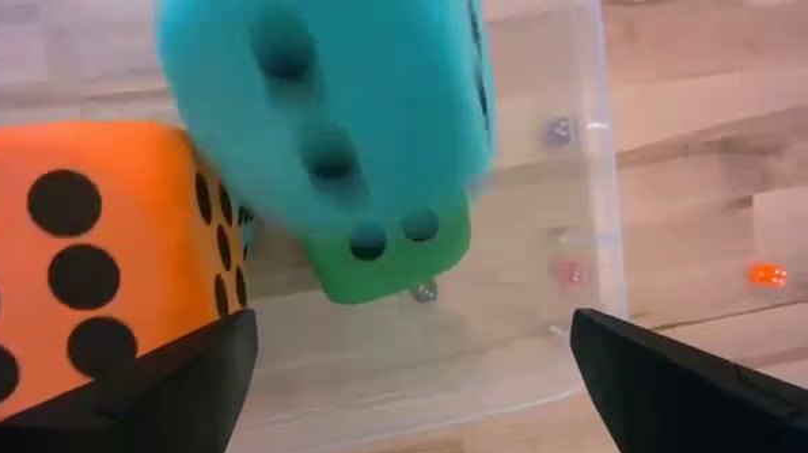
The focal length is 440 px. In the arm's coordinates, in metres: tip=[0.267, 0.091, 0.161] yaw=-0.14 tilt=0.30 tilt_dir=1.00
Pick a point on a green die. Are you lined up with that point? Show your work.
Green die: at (380, 251)
Spot straight below the gripper: (373, 274)
Offset right in the picture: about 0.004 m
Offset up in the picture: about 0.011 m
Picture right, in the arm's axes = (cos(yaw), sin(yaw)) = (cos(-0.14), sin(-0.14)) = (0.990, -0.140)
Picture up, in the arm's axes = (-sin(yaw), cos(yaw)) = (0.140, 0.990)
Move = offset right * picture right + offset up * picture up = 0.004 * (0.990, -0.140) + 0.011 * (0.140, 0.990) = (0.005, 0.010) m
Goal = tip + move = (0.267, 0.091) + (0.005, 0.010) = (0.272, 0.101) m
Length of the move = sqrt(0.005^2 + 0.010^2) = 0.011 m
Lined up (within 0.02 m)? 0.011 < 0.02, so yes
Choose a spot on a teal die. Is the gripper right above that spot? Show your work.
Teal die: at (333, 110)
Spot straight below the gripper: (373, 274)
Offset right in the picture: about -0.020 m
Offset up in the picture: about 0.052 m
Picture right, in the arm's axes = (cos(yaw), sin(yaw)) = (cos(-0.14), sin(-0.14)) = (0.990, -0.140)
Picture up, in the arm's axes = (-sin(yaw), cos(yaw)) = (0.140, 0.990)
Move = offset right * picture right + offset up * picture up = -0.020 * (0.990, -0.140) + 0.052 * (0.140, 0.990) = (-0.013, 0.054) m
Goal = tip + move = (0.267, 0.091) + (-0.013, 0.054) = (0.254, 0.145) m
Length of the move = sqrt((-0.013)^2 + 0.054^2) = 0.056 m
Lined up (within 0.02 m)? 0.056 >= 0.02, so no
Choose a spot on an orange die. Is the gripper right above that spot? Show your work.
Orange die: at (61, 271)
Spot straight below the gripper: (373, 274)
Offset right in the picture: about -0.088 m
Offset up in the picture: about 0.013 m
Picture right, in the arm's axes = (cos(yaw), sin(yaw)) = (cos(-0.14), sin(-0.14)) = (0.990, -0.140)
Picture up, in the arm's axes = (-sin(yaw), cos(yaw)) = (0.140, 0.990)
Move = offset right * picture right + offset up * picture up = -0.088 * (0.990, -0.140) + 0.013 * (0.140, 0.990) = (-0.085, 0.025) m
Goal = tip + move = (0.267, 0.091) + (-0.085, 0.025) = (0.182, 0.116) m
Length of the move = sqrt((-0.085)^2 + 0.025^2) = 0.089 m
Lined up (within 0.02 m)? 0.089 >= 0.02, so no
